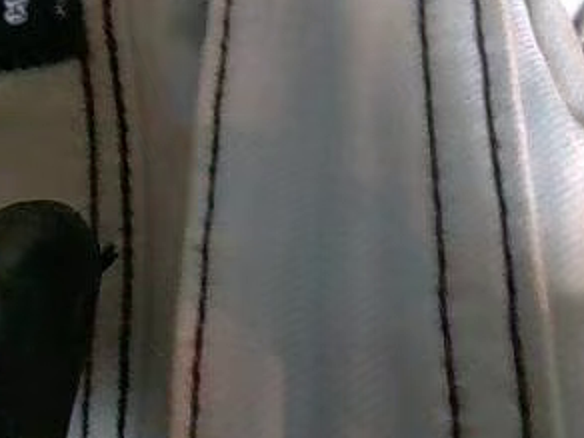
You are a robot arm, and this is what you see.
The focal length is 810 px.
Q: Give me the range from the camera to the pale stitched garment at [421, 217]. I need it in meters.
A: 0.075
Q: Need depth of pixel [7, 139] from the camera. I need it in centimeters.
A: 11.1
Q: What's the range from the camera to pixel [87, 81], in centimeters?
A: 10.8
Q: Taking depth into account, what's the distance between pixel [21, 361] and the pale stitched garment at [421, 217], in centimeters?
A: 3.8
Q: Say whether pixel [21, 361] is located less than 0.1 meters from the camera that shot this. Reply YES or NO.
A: YES
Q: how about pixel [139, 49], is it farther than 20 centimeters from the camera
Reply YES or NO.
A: NO
